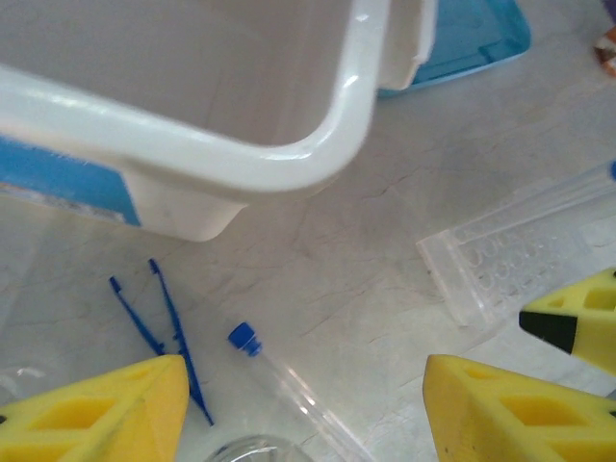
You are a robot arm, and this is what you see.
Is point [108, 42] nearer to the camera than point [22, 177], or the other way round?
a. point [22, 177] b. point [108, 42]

a

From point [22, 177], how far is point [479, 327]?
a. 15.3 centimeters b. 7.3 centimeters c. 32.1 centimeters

c

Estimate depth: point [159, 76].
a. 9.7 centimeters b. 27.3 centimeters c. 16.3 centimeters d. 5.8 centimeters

b

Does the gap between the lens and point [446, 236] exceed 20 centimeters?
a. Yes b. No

a

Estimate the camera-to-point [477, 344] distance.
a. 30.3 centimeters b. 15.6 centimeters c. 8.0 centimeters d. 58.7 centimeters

a

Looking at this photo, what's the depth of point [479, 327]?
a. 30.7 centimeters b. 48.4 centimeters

a

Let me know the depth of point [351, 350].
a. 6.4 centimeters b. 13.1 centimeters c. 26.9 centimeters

c

